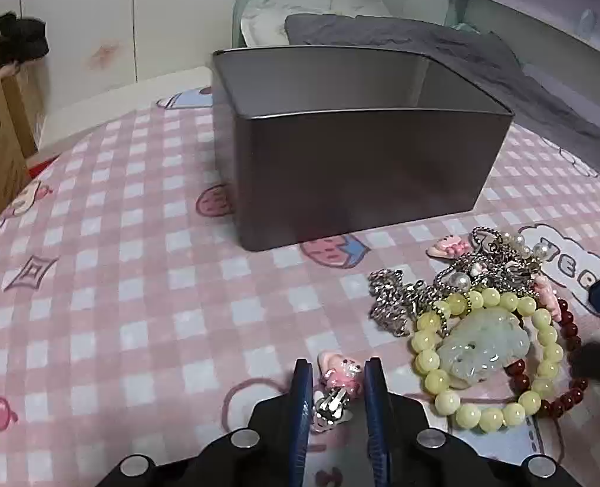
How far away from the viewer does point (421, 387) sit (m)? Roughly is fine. 0.12 m from the camera.
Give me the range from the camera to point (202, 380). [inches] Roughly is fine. Roughly 5 in.
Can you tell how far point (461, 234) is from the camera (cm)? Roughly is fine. Around 19 cm.
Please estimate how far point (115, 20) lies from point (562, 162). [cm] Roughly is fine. About 130 cm, straight-line.
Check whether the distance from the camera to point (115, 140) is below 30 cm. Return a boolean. True
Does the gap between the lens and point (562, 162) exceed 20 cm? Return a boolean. True
